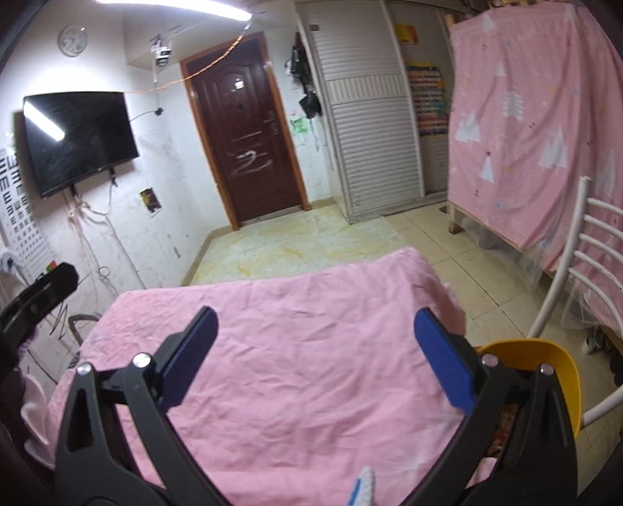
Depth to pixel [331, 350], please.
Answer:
8.3 inches
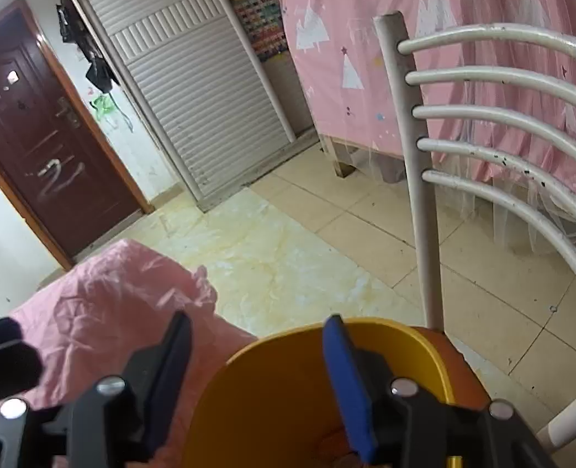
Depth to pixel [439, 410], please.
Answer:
2.7 inches
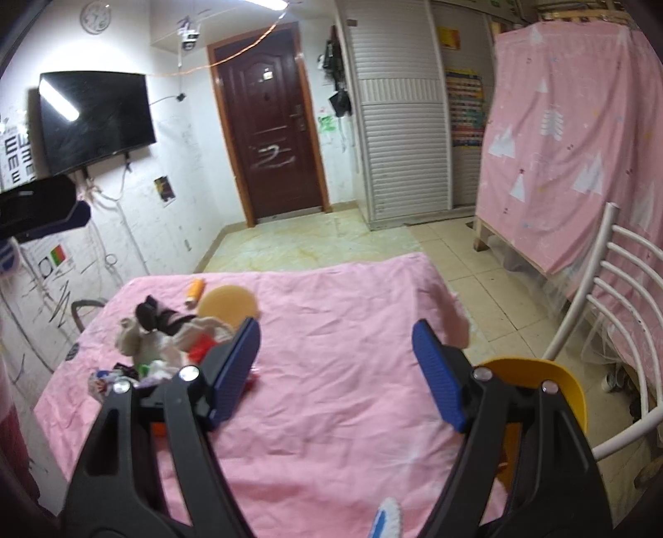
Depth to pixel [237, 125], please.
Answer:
83.6 inches
